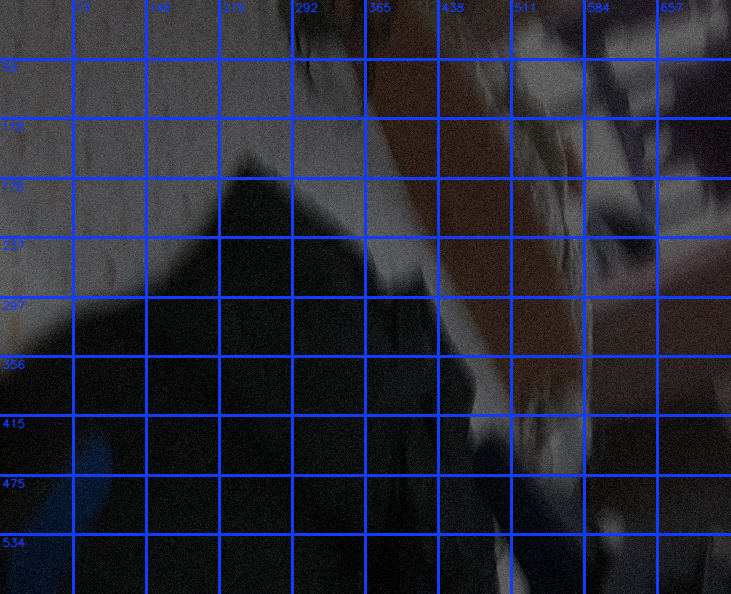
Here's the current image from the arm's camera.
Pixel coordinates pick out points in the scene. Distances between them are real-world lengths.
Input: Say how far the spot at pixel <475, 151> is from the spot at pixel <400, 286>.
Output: Roughly 31.8 cm in a straight line.
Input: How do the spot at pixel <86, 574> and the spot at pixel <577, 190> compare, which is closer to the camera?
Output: The spot at pixel <86, 574> is the nearer one.
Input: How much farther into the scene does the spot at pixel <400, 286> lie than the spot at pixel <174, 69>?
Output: Looks like 15.9 cm.
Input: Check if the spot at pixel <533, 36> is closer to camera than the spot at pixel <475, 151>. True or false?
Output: false
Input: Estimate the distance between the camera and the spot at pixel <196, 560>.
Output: Roughly 18.1 cm from the viewpoint.
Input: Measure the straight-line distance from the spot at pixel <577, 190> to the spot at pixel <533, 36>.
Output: Somewhere around 75.2 cm.
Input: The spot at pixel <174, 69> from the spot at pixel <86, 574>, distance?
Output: Roughly 32.9 cm in a straight line.
